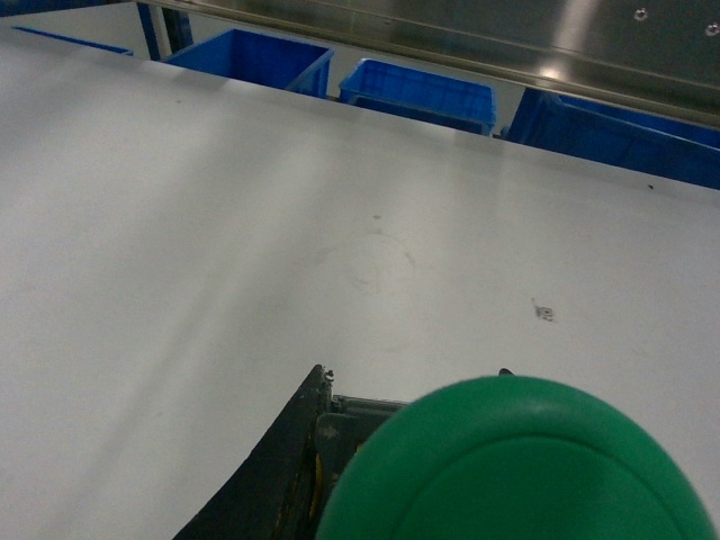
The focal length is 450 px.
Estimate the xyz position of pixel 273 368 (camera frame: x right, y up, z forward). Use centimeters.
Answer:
(-6.1, -5.8, 29.7)

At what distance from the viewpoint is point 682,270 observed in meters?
0.416

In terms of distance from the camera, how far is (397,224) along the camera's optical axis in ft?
1.325

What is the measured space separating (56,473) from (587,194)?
497 millimetres

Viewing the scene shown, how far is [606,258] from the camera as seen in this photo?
0.412 meters

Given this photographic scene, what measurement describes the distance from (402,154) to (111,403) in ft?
1.137

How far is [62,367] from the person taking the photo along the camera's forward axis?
279 mm

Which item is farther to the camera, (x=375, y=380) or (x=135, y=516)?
(x=375, y=380)

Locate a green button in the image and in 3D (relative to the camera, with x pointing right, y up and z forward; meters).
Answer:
[519,467], at (0.021, -0.025, 0.061)

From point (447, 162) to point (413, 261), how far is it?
6.02 inches

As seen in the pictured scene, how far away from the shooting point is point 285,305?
331 millimetres

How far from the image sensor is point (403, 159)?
1.534 feet

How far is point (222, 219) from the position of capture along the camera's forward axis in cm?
38.2

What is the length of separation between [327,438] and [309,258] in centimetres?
29.3

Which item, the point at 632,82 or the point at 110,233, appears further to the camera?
the point at 632,82

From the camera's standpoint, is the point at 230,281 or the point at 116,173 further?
the point at 116,173

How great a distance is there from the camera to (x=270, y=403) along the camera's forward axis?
0.920ft

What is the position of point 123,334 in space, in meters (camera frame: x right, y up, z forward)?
(-0.162, -0.036, 0.299)
